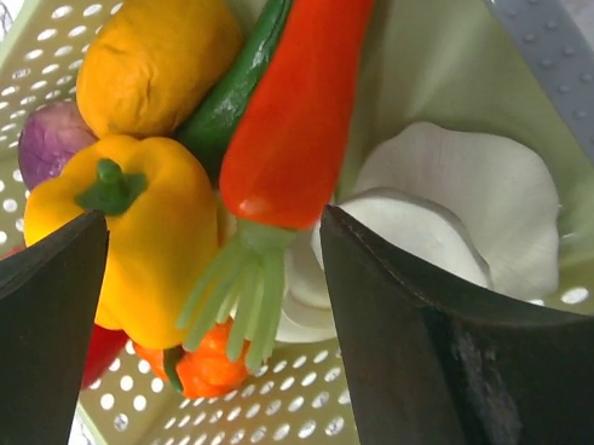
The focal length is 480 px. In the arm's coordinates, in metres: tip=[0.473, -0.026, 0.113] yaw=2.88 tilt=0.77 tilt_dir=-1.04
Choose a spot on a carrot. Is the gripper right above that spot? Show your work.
Carrot: at (283, 157)
Where the gripper would land: (242, 199)
Offset right in the picture ≈ 0.010 m
Offset up in the picture ≈ 0.014 m
Picture right, in the arm's axes = (cos(yaw), sin(yaw)) = (cos(2.88), sin(2.88)) = (-0.966, 0.259)
Picture up, in the arm's axes = (-sin(yaw), cos(yaw)) = (-0.259, -0.966)
Move = offset right * picture right + offset up * picture up = 0.010 * (-0.966, 0.259) + 0.014 * (-0.259, -0.966) = (-0.013, -0.011) m
Target = tip + move = (0.473, -0.026) + (-0.013, -0.011) = (0.460, -0.037) m
Distance to move = sqrt((-0.013)^2 + (-0.011)^2) = 0.017 m
Lined up (within 0.02 m)? 0.017 < 0.02, so yes
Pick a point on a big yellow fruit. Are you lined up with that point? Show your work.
Big yellow fruit: at (157, 57)
Where the gripper would land: (242, 199)
Offset right in the picture ≈ -0.049 m
Offset up in the picture ≈ 0.042 m
Picture right, in the arm's axes = (cos(yaw), sin(yaw)) = (cos(2.88), sin(2.88)) = (-0.966, 0.259)
Picture up, in the arm's axes = (-sin(yaw), cos(yaw)) = (-0.259, -0.966)
Move = offset right * picture right + offset up * picture up = -0.049 * (-0.966, 0.259) + 0.042 * (-0.259, -0.966) = (0.036, -0.053) m
Target = tip + move = (0.473, -0.026) + (0.036, -0.053) = (0.509, -0.079) m
Distance to move = sqrt(0.036^2 + (-0.053)^2) = 0.064 m
Lined up (within 0.02 m)? 0.064 >= 0.02, so no
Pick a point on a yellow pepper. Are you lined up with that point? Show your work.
Yellow pepper: at (149, 185)
Where the gripper would land: (242, 199)
Offset right in the picture ≈ -0.039 m
Offset up in the picture ≈ -0.003 m
Picture right, in the arm's axes = (cos(yaw), sin(yaw)) = (cos(2.88), sin(2.88)) = (-0.966, 0.259)
Picture up, in the arm's axes = (-sin(yaw), cos(yaw)) = (-0.259, -0.966)
Move = offset right * picture right + offset up * picture up = -0.039 * (-0.966, 0.259) + (-0.003) * (-0.259, -0.966) = (0.038, -0.007) m
Target = tip + move = (0.473, -0.026) + (0.038, -0.007) = (0.511, -0.033) m
Distance to move = sqrt(0.038^2 + (-0.007)^2) = 0.039 m
Lined up (within 0.02 m)? 0.039 >= 0.02, so no
